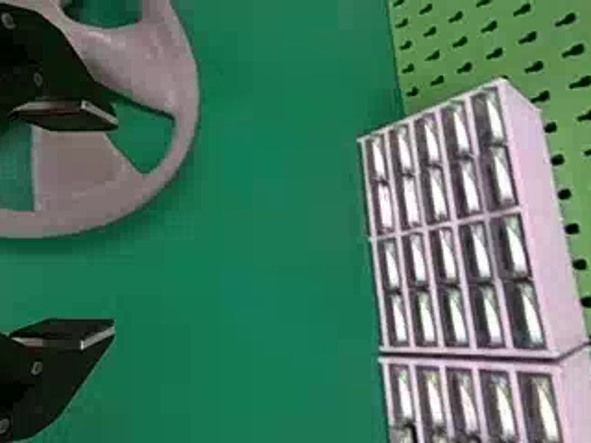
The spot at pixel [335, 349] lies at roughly 51.2 centimetres from the camera.
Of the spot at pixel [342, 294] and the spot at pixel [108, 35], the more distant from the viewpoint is the spot at pixel [342, 294].
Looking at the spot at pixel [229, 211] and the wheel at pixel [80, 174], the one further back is the spot at pixel [229, 211].
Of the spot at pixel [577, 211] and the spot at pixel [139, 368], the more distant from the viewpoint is the spot at pixel [577, 211].
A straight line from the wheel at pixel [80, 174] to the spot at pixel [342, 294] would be 35.3 centimetres long.
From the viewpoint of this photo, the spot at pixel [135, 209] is 34.0 centimetres away.
